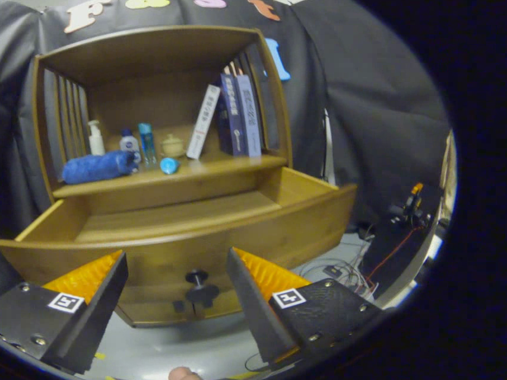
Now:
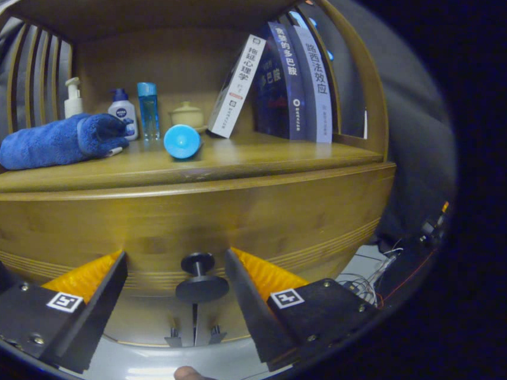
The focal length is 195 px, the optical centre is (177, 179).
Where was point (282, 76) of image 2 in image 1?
[227, 116]
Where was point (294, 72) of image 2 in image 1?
[235, 112]
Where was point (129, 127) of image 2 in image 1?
[135, 154]
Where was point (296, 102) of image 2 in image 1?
[236, 132]
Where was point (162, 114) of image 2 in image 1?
[156, 144]
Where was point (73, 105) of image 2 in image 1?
[96, 140]
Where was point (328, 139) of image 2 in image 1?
[258, 153]
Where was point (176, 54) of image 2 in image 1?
[161, 98]
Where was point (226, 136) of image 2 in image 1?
[196, 158]
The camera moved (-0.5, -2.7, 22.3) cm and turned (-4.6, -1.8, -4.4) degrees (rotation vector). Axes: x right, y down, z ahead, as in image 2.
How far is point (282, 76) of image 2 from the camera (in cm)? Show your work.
Same point in image 1: (227, 116)
Lens distortion: too large to triangulate
Estimated depth ≈ 24.1 cm
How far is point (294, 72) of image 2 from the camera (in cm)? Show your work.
Same point in image 1: (235, 112)
Lens distortion: too large to triangulate
Estimated depth ≈ 22.5 cm
